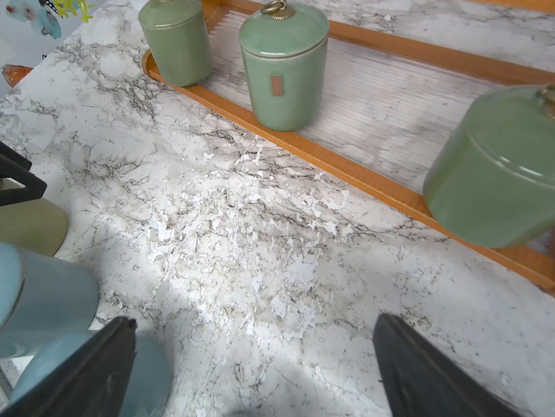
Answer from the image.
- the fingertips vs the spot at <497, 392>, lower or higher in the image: higher
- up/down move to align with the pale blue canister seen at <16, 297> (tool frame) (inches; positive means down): 2.5
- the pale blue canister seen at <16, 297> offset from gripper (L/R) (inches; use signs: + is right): -7.0
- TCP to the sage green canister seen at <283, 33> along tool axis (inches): 7.1
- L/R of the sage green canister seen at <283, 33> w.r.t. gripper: right
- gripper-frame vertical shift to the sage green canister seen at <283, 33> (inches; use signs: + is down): -3.9
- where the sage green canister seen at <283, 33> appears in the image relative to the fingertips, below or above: above
